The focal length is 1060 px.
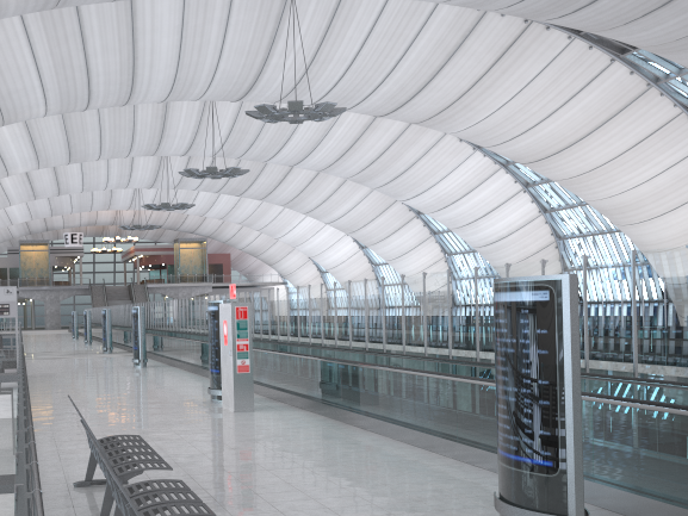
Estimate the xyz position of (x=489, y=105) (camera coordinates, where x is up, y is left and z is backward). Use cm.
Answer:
(717, -682, -5092)

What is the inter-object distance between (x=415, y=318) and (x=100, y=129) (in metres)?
48.2

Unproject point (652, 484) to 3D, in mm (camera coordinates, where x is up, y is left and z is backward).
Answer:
(-1741, -2364, -8193)

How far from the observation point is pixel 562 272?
1260 cm

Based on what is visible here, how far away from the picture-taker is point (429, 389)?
1250 cm

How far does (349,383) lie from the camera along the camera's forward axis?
50.8 ft

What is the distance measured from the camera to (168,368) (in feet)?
102

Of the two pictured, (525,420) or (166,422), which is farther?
(166,422)

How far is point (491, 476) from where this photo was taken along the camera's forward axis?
409 inches

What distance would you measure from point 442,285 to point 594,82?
35.3 meters

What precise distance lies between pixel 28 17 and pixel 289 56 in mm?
11547

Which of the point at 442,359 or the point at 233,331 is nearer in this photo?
the point at 442,359

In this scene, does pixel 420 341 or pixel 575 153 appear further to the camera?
pixel 575 153

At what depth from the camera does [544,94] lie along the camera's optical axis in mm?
49772

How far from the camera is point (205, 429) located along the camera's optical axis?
14937mm

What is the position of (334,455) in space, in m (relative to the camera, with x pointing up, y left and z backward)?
(-2.27, 0.11, -12.01)

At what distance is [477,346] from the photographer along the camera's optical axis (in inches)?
583

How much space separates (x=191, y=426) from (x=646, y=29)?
26.8 m

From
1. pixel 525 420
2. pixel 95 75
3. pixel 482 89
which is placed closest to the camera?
pixel 525 420

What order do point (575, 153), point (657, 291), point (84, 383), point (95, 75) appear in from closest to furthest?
point (657, 291) → point (84, 383) → point (95, 75) → point (575, 153)

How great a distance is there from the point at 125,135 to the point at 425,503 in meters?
56.9

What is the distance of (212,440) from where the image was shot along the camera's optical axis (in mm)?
13679

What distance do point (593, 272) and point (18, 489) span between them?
9.03m
